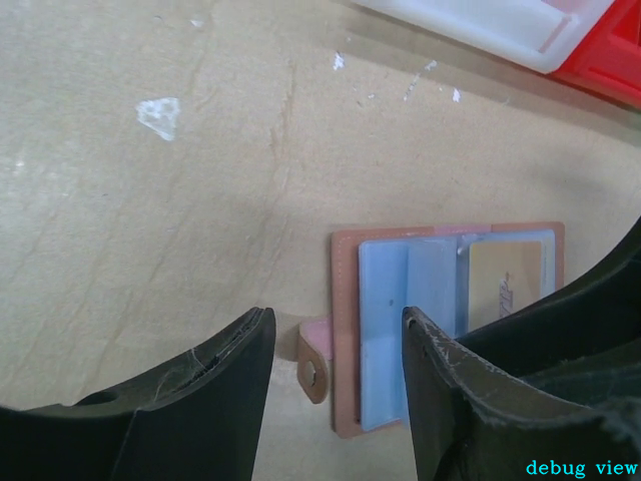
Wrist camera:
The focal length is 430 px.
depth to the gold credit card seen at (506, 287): 240 mm
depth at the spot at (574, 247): 271 mm
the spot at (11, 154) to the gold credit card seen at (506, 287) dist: 238 mm
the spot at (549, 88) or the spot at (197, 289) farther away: the spot at (549, 88)
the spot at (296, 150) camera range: 200 mm
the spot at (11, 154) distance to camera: 162 mm
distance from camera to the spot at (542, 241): 254 mm
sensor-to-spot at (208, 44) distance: 184 mm
